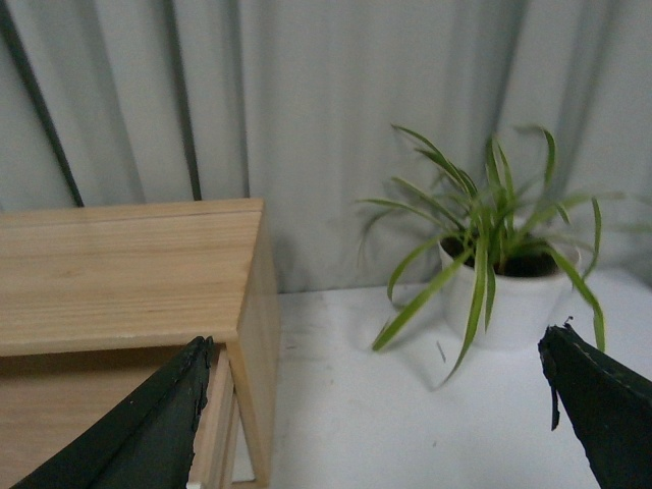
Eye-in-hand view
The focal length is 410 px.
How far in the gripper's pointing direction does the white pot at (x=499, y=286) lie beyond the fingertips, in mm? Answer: About 317 mm.
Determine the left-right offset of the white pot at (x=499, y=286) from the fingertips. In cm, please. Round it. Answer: Right 20 cm.
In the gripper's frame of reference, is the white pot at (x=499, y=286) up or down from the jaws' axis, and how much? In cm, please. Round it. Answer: Down 21 cm.
